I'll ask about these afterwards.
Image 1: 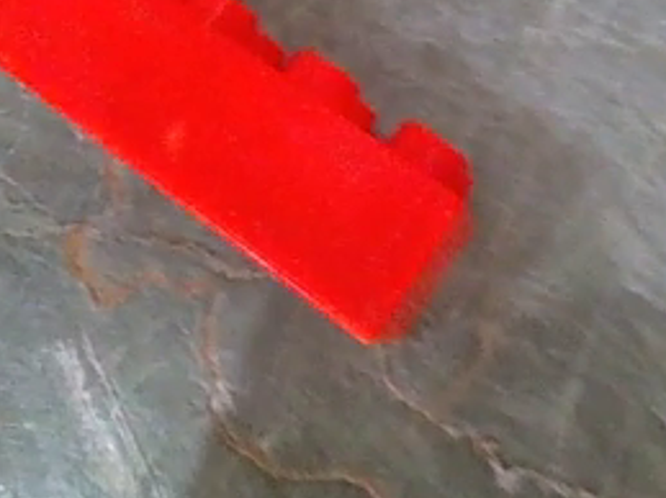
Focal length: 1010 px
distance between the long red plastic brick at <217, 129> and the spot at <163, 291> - 3.9 cm
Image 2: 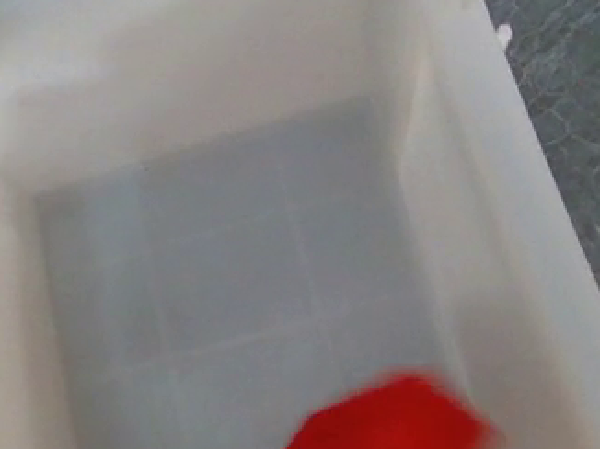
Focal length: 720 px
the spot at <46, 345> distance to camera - 18.2 cm
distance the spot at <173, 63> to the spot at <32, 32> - 3.4 cm
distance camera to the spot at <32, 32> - 13.3 cm
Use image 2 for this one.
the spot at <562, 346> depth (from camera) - 10.7 cm
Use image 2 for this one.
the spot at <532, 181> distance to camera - 11.3 cm
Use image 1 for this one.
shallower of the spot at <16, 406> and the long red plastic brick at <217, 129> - the long red plastic brick at <217, 129>
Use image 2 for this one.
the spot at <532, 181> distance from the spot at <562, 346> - 2.5 cm
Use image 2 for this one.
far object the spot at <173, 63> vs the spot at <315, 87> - the spot at <315, 87>
